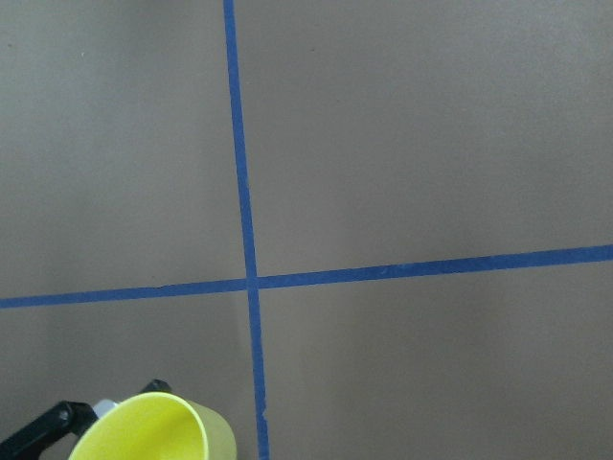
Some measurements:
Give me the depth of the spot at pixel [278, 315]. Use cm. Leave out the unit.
35.7
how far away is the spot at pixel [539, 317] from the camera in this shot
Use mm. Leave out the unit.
294
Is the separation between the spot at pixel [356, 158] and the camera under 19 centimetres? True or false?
False
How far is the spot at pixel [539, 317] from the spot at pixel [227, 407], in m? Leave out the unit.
0.249
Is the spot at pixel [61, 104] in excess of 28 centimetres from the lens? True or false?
True
